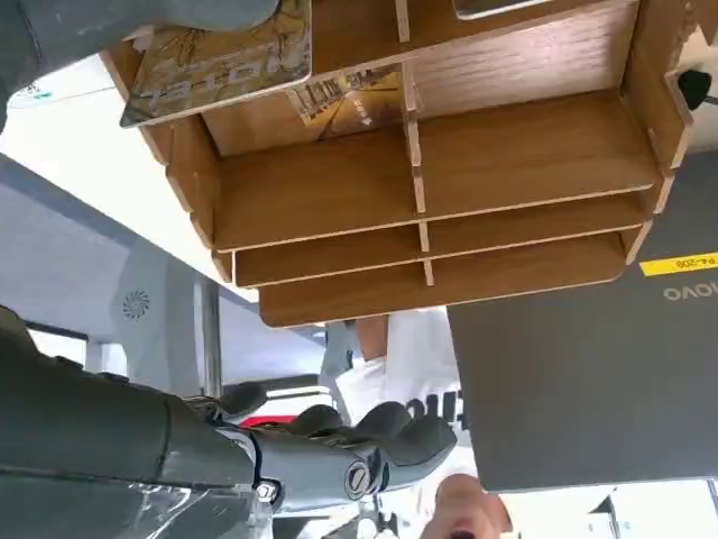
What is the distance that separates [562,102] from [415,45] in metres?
0.099

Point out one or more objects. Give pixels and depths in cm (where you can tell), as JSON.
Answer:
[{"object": "printed card", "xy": [219, 54]}, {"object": "box", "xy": [517, 152], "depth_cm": 22.1}]

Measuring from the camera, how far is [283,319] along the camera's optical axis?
0.264m

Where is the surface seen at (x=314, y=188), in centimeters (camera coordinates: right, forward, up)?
(-2.1, 23.0, 3.8)

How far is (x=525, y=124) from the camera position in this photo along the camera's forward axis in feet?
0.738

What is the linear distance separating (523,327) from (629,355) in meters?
0.067

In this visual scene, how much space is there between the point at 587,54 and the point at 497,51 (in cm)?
4.0

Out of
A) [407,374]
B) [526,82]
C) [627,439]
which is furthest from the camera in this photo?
[407,374]

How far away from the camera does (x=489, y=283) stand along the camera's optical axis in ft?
0.828

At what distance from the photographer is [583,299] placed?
1.159 ft

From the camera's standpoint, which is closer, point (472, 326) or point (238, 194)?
point (238, 194)

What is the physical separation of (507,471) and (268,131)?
241mm

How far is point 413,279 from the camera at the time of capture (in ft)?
0.849

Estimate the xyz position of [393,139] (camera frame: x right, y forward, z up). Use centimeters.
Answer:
(1.6, 23.4, 6.2)

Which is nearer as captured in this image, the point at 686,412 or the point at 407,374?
the point at 686,412

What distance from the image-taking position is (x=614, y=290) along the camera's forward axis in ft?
1.162

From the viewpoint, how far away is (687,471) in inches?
11.37

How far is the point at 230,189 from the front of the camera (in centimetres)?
23.6
